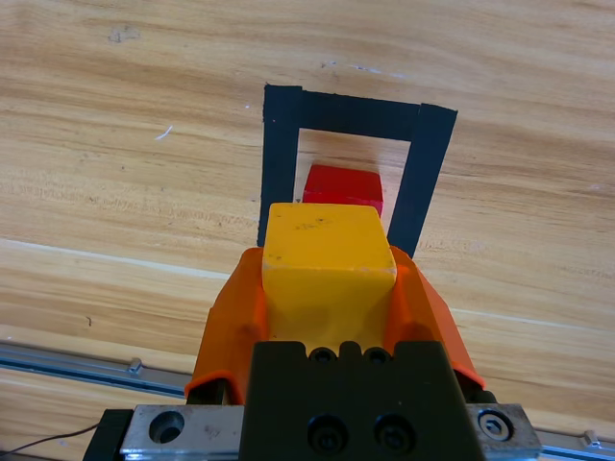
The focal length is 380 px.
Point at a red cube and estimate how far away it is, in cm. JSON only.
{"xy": [343, 184], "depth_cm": 20.0}
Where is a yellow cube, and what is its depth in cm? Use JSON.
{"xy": [328, 259], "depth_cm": 11.5}
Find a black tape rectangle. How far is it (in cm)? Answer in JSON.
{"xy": [281, 155], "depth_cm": 21.9}
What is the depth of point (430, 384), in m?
0.073
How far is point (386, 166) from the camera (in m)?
0.216
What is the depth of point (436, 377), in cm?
7.4
